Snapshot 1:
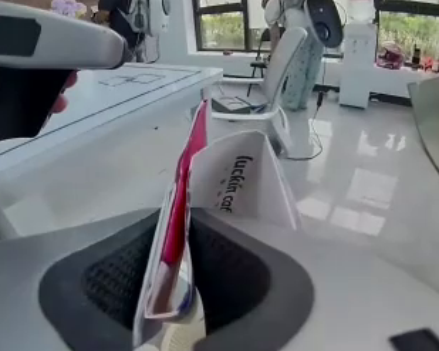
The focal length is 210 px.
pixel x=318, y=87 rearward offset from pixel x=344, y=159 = 1.0 metres
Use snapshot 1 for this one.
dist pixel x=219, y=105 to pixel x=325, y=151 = 0.9 metres
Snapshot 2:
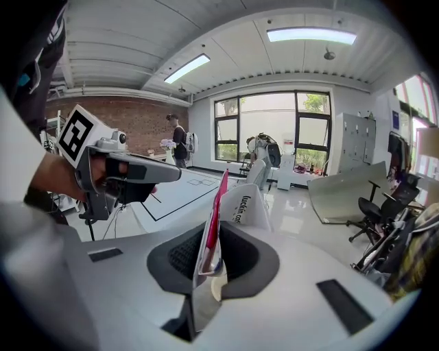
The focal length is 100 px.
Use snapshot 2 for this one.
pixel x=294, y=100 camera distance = 2.1 metres
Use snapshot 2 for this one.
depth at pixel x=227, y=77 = 2.2 metres
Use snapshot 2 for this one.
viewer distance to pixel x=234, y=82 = 2.4 metres
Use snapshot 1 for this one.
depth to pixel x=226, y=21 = 2.7 metres
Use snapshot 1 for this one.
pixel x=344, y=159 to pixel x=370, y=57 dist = 1.1 metres
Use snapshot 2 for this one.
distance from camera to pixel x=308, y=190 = 1.6 metres
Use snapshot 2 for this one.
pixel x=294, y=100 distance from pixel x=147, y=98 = 4.2 metres
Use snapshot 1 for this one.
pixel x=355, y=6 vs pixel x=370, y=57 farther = pixel x=370, y=57
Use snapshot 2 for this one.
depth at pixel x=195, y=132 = 3.8 metres
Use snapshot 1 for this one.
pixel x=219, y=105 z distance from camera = 1.1 metres
